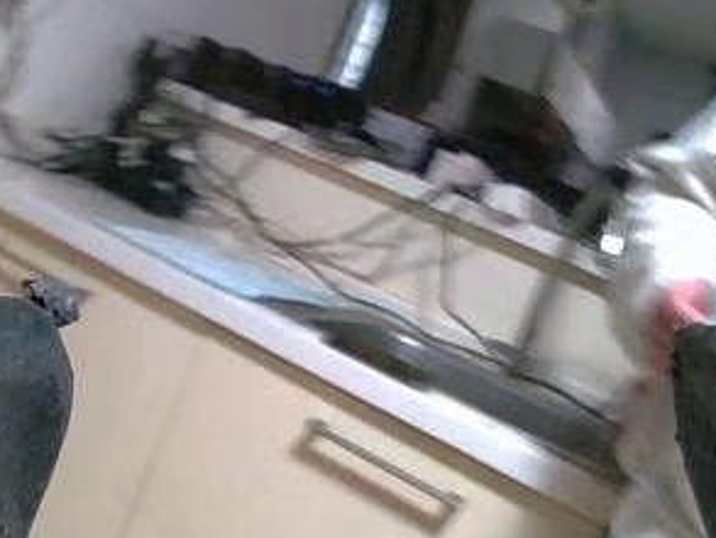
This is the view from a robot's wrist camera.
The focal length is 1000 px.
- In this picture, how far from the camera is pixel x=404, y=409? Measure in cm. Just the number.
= 107
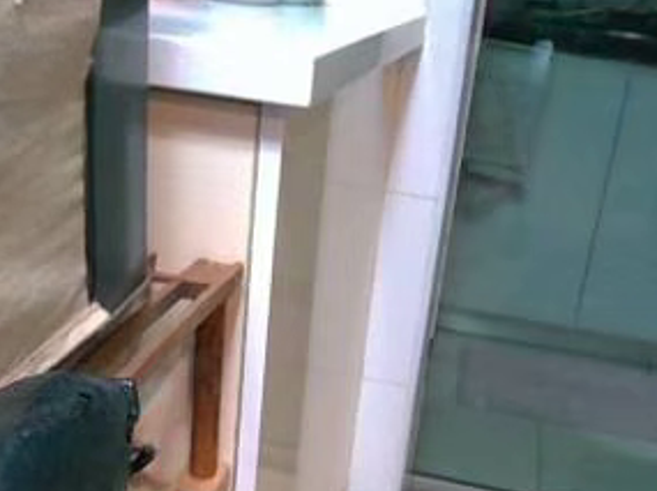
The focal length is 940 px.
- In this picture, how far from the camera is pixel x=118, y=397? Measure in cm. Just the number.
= 10
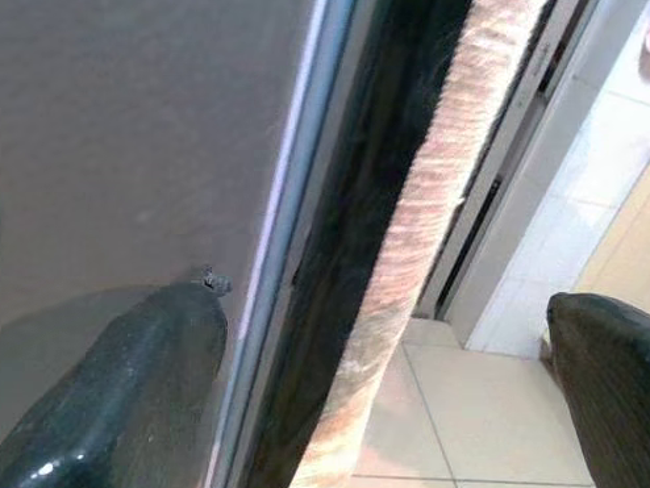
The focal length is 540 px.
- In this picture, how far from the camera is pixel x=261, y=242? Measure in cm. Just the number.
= 11
